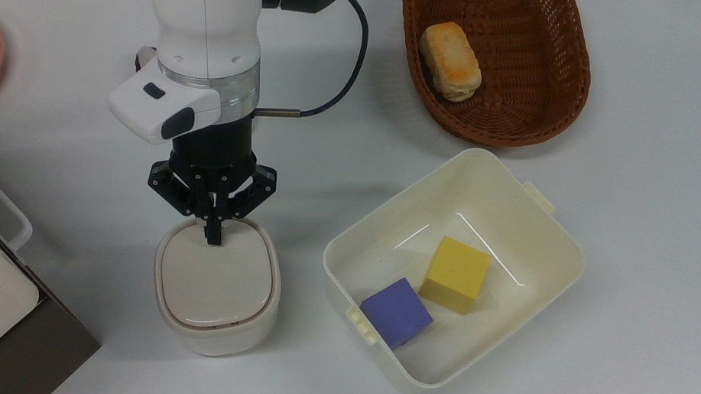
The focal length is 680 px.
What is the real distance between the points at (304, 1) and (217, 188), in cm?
19.5
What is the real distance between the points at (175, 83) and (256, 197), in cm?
16.4
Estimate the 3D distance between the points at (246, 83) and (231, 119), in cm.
3.5
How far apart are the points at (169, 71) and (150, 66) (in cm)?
3.1
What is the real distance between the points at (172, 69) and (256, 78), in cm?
7.2
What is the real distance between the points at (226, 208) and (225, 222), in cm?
2.6
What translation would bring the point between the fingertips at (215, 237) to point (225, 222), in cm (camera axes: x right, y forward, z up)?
1.4, -2.6, 1.8
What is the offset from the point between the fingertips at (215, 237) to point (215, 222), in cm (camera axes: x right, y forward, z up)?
0.4, -3.2, 1.8
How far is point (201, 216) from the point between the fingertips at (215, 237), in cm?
4.6
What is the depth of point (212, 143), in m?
0.599
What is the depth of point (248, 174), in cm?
65.5
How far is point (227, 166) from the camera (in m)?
0.620
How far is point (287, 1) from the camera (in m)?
0.605
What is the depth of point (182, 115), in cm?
54.8
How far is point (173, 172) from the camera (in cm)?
65.9
